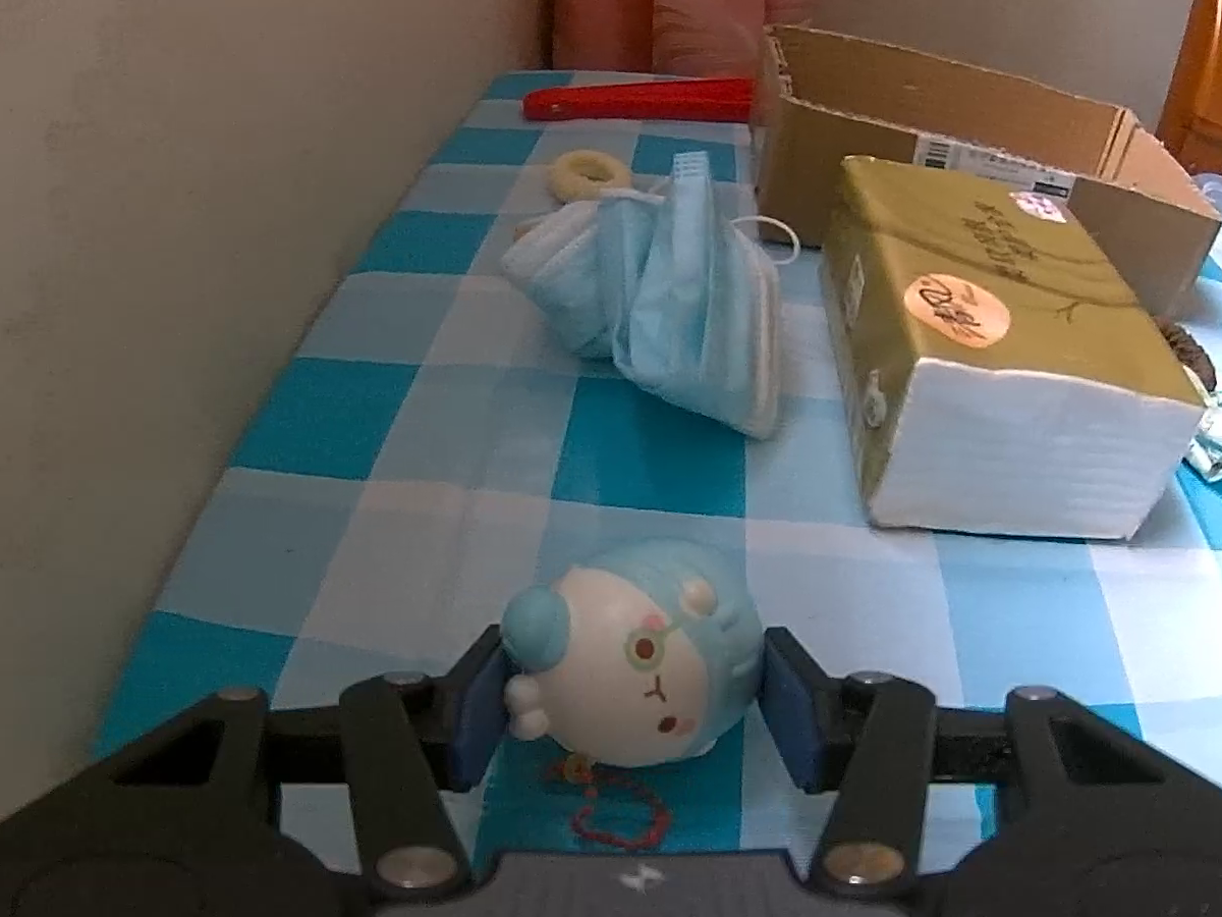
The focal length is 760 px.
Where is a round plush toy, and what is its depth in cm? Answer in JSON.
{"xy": [640, 654], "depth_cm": 12.5}
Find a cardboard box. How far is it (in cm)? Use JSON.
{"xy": [1013, 392], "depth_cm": 17.4}
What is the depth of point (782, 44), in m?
0.369
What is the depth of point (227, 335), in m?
0.214
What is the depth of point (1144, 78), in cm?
96.8
